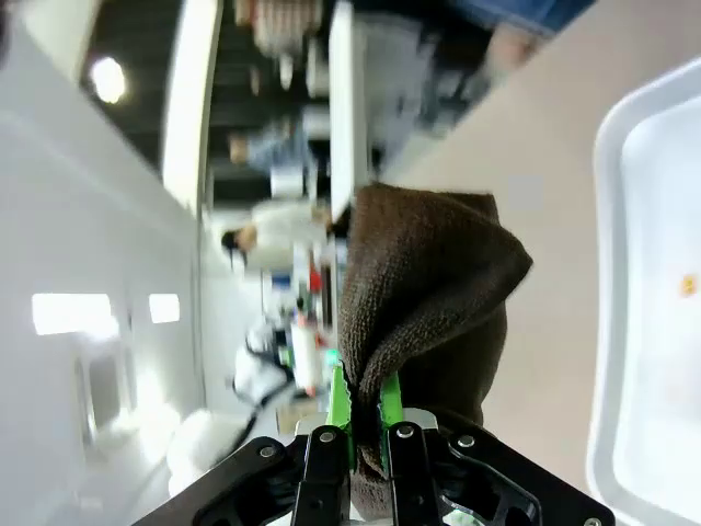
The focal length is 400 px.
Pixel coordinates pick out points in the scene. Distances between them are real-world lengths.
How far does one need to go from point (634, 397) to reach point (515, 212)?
0.28 m

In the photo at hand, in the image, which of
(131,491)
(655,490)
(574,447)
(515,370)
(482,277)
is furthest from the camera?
(131,491)

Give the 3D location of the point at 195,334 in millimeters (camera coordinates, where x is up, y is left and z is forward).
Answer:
(-818, 1983, 4810)

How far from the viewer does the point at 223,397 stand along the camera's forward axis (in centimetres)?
493.6

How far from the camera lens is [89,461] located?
2.04 meters

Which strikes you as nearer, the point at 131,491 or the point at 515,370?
the point at 515,370

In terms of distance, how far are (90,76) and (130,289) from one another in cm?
281.5

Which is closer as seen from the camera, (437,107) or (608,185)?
(608,185)

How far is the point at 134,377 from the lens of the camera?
298.2cm

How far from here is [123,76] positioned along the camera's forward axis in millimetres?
4030

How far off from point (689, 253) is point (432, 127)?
1.98 meters

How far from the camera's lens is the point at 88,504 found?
6.110ft

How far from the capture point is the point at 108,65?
3856mm

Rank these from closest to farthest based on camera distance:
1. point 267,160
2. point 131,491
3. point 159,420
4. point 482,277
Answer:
point 482,277 → point 131,491 → point 159,420 → point 267,160

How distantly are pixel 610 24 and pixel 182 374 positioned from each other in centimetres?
473.6

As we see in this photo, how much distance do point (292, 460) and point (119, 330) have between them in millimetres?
3301

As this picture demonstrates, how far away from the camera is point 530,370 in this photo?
454mm

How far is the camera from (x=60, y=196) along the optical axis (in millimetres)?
2008

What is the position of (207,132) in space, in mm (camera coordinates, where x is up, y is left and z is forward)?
(1805, 1871, 4788)

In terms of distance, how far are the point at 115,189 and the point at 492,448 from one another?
3.37m

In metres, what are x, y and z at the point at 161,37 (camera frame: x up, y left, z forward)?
(2.927, 2.384, 4.042)

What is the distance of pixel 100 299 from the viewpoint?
99.87 inches

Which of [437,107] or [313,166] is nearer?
[437,107]
